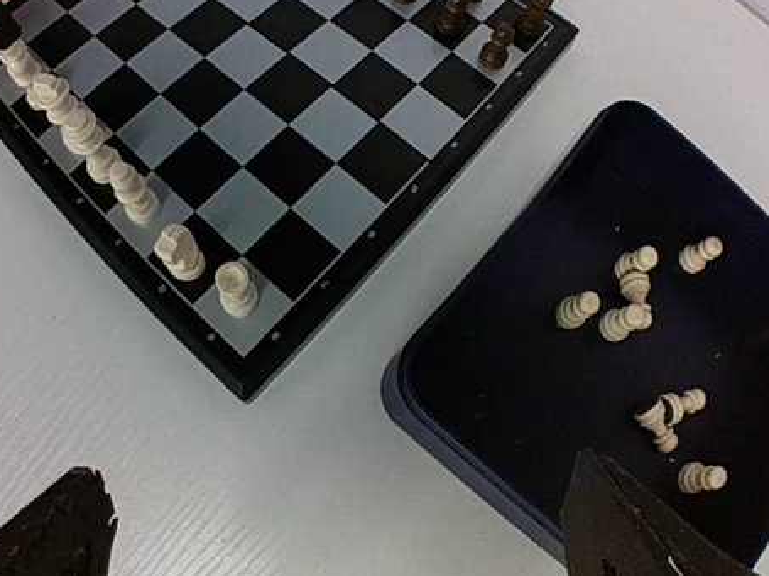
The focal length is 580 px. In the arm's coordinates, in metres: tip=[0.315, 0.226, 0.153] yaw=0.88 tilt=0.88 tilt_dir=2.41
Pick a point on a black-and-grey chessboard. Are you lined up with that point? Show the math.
Black-and-grey chessboard: pixel (294, 110)
Going straight down, the gripper lands at: (319, 474)
Offset right in the picture ≈ -0.013 m
Offset up in the picture ≈ 0.174 m
Picture right, in the arm's axes = (cos(yaw), sin(yaw)) = (cos(0.88), sin(0.88)) = (0.637, 0.771)
Picture up, in the arm's axes = (-sin(yaw), cos(yaw)) = (-0.771, 0.637)
Move = offset right × picture right + offset up × picture up = -0.013 × (0.637, 0.771) + 0.174 × (-0.771, 0.637) = (-0.142, 0.101) m
Target = tip + move = (0.315, 0.226) + (-0.142, 0.101) = (0.173, 0.327) m
Distance to move = √((-0.142)² + 0.101²) = 0.174 m
Lined up (within 0.02 m)? 0.174 ≥ 0.02, so no
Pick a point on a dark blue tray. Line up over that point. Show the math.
Dark blue tray: pixel (501, 392)
Going straight down, the gripper lands at: (319, 474)
Offset right in the picture ≈ 0.084 m
Offset up in the picture ≈ 0.035 m
Picture right, in the arm's axes = (cos(yaw), sin(yaw)) = (cos(0.88), sin(0.88)) = (0.637, 0.771)
Picture up, in the arm's axes = (-sin(yaw), cos(yaw)) = (-0.771, 0.637)
Move = offset right × picture right + offset up × picture up = 0.084 × (0.637, 0.771) + 0.035 × (-0.771, 0.637) = (0.027, 0.087) m
Target = tip + move = (0.315, 0.226) + (0.027, 0.087) = (0.342, 0.313) m
Distance to move = √(0.027² + 0.087²) = 0.091 m
Lined up already (within 0.02 m)? 0.091 ≥ 0.02, so no
